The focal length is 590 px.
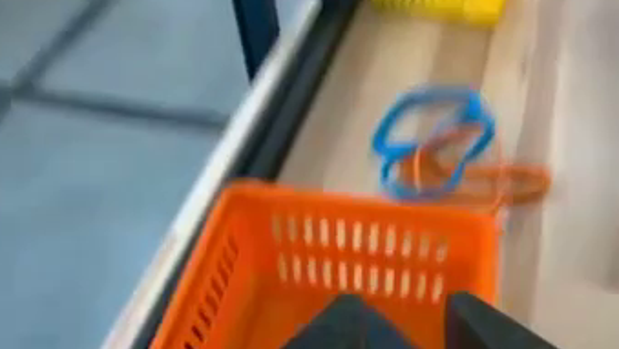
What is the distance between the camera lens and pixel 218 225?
0.239 meters

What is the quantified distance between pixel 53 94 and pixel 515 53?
5.793 ft

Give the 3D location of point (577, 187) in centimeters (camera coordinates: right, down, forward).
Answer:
(14.0, 0.7, 29.9)

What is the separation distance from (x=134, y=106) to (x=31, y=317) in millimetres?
696

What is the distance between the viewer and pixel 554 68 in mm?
365

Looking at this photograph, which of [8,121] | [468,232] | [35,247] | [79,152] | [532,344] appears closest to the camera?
[532,344]

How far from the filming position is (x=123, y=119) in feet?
5.764

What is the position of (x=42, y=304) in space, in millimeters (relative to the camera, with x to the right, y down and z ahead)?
(-592, 292, 1347)

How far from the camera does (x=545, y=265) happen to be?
269mm

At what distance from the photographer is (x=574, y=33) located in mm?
387

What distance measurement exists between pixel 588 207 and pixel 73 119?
171.6cm

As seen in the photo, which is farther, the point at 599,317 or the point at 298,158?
the point at 298,158

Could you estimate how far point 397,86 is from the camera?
0.371m

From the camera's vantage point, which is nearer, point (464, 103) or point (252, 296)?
point (252, 296)

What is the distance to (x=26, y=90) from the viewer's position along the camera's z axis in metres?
1.918

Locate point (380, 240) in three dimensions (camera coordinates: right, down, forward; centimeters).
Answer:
(3.0, 2.7, 24.2)

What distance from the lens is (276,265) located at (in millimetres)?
269

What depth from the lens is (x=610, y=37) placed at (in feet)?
1.246

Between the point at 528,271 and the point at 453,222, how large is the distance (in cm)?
7.0

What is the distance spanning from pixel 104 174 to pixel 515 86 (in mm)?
1414

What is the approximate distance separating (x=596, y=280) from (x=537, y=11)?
0.221 meters

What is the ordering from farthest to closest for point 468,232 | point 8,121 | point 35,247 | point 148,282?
point 8,121
point 35,247
point 148,282
point 468,232

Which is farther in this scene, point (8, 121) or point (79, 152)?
point (8, 121)
